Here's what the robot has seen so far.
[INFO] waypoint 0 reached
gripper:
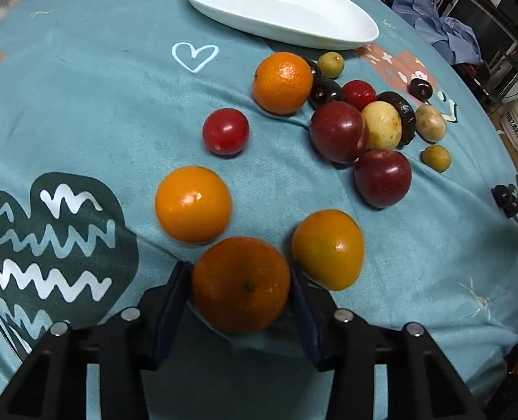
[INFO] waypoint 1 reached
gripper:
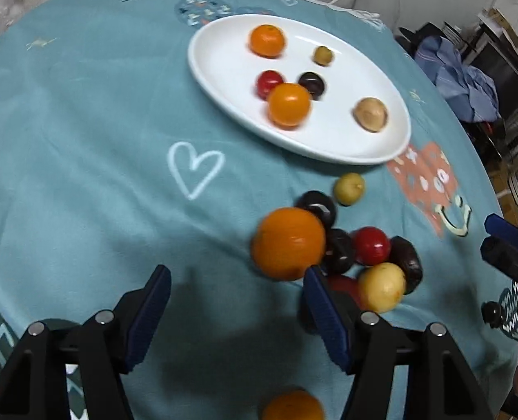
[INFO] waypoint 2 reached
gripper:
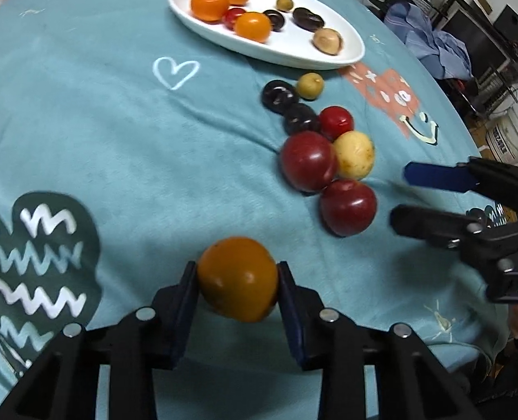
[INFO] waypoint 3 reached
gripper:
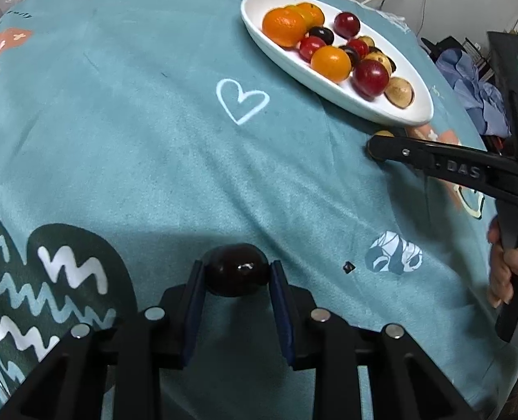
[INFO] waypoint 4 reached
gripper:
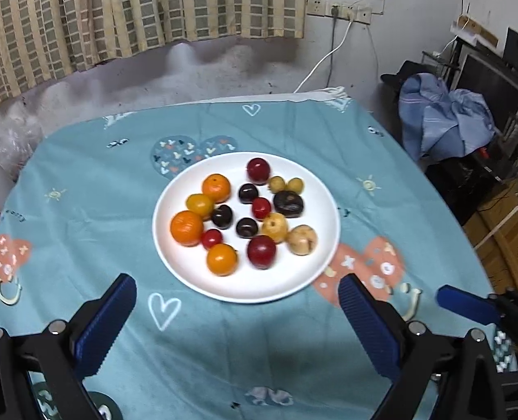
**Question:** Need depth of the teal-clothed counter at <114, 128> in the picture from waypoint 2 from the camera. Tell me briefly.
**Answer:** 154 mm.

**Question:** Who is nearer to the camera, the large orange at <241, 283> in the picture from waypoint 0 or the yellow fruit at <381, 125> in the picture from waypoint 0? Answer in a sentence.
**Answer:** That's the large orange.

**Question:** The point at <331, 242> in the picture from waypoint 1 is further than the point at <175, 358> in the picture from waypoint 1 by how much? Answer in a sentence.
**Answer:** The point at <331, 242> in the picture from waypoint 1 sits 35 mm further back.

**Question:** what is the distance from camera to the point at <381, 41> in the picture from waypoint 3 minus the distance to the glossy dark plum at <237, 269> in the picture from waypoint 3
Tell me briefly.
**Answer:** 178 mm behind.

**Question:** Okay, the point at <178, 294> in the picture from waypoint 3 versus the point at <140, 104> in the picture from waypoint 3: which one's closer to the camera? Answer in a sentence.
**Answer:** The point at <178, 294> in the picture from waypoint 3 is nearer.

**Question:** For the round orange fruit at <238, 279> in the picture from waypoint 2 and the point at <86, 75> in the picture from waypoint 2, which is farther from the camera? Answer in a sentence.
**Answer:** I'd go with the point at <86, 75> in the picture from waypoint 2.

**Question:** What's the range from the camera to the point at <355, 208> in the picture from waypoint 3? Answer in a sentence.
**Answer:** Its depth is about 171 mm.

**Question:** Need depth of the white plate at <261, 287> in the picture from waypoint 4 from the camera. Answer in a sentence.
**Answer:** It's roughly 297 mm from the lens.

